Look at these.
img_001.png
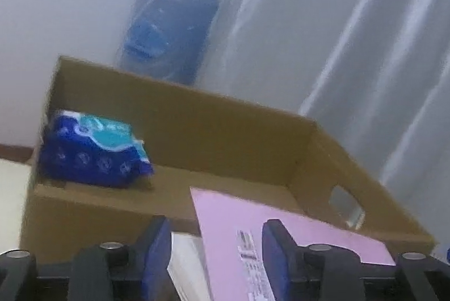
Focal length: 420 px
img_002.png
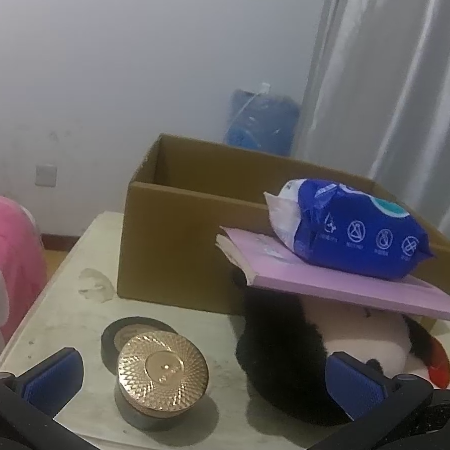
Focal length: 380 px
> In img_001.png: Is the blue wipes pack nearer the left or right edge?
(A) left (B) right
(A)
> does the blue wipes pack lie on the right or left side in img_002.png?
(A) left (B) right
(B)
